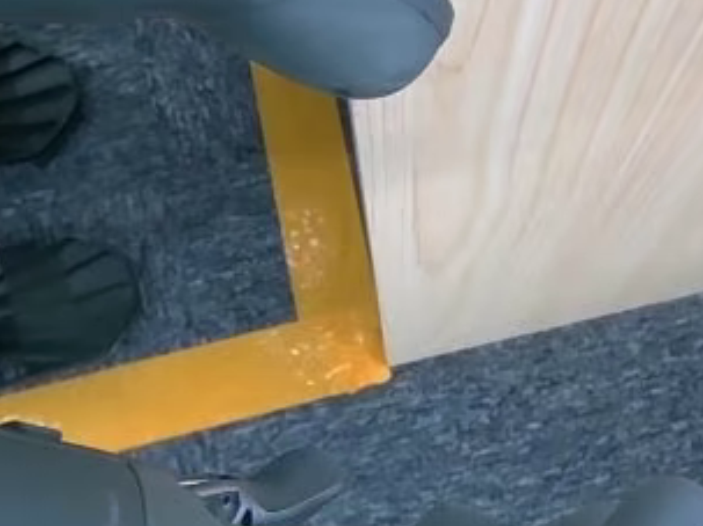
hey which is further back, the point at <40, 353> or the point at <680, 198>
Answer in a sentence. Of the point at <40, 353> and the point at <680, 198>, the more distant from the viewpoint is the point at <40, 353>.
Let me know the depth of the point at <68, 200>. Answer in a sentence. Seen from the camera, the point at <68, 200> lies at a depth of 78.9 cm.
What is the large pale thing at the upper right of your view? A light wooden panel
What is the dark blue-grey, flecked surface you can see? It is a carpeted floor.
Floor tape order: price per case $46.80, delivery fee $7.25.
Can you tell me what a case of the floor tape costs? $46.80
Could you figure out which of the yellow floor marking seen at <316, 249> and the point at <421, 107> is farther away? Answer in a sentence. Depth comparison of the yellow floor marking seen at <316, 249> and the point at <421, 107>: the farther is the yellow floor marking seen at <316, 249>.
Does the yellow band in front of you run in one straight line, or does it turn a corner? It turns a corner
